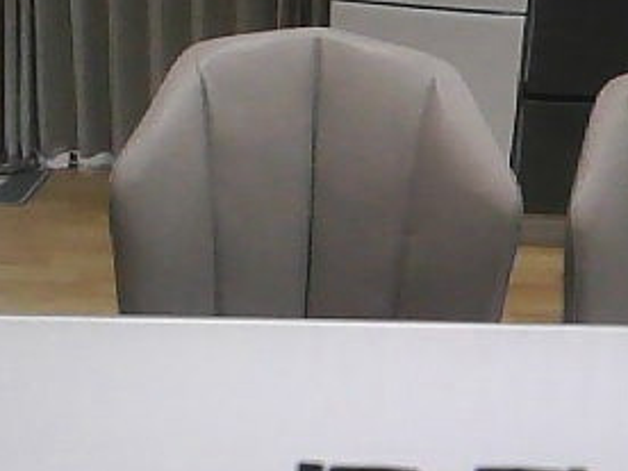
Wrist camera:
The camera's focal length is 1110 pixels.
Give the range difference of the surface at (x=417, y=215) relative to the surface at (x=567, y=331). I need it in cm. Just the number. 41
So how far away from us is the surface at (x=258, y=133) in this picture? I need it in cm. Just the number. 135
If I'm looking through this camera, how far away is the surface at (x=442, y=126)? I need it in cm. Just the number. 133
How far apart are the surface at (x=258, y=133) and the surface at (x=203, y=112) in real space, point to point? I need it in cm. Just the number. 7
Depth estimate for the surface at (x=203, y=112), please. I need it in cm. Just the number. 132
Estimate the real-world distance between the surface at (x=208, y=96) and the surface at (x=417, y=215). I need it in cm. Just the number. 28
